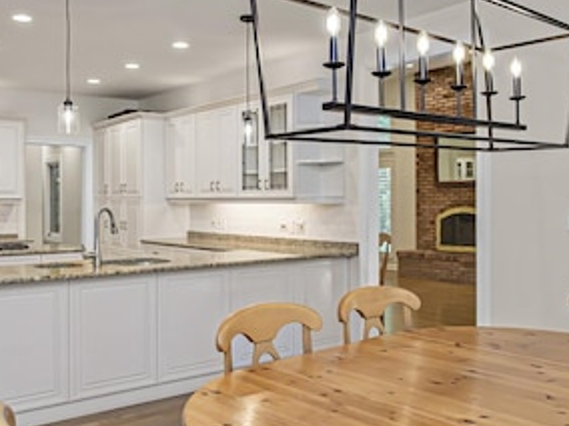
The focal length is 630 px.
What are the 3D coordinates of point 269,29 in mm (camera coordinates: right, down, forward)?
(-127, -1466, 5032)

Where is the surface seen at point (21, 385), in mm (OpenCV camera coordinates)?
(-1549, 1010, 3670)

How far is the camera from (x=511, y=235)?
405cm

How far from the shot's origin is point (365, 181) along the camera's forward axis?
515 cm

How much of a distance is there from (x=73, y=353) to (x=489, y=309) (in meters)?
2.65

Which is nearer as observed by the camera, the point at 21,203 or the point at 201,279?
the point at 201,279

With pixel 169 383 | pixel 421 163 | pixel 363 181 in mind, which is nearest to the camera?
pixel 169 383

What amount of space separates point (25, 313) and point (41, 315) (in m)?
0.10

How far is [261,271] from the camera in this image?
4817 millimetres

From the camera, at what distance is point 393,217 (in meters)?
10.1

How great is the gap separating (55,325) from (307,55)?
3299 mm

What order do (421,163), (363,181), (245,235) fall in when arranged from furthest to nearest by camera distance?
(421,163)
(245,235)
(363,181)

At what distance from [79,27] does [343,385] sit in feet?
12.6

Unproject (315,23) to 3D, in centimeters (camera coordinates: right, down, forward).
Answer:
(23, -145, 482)

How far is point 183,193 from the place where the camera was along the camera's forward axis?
22.2 feet

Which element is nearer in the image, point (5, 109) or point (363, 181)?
point (363, 181)

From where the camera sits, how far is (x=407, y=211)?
978 cm

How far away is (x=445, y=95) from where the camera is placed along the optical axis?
857 centimetres

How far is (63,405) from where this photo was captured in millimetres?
3850

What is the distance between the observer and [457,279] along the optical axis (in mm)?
8694

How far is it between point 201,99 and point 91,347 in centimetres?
378

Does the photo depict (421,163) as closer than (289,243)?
No

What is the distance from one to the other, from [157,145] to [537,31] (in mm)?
4340
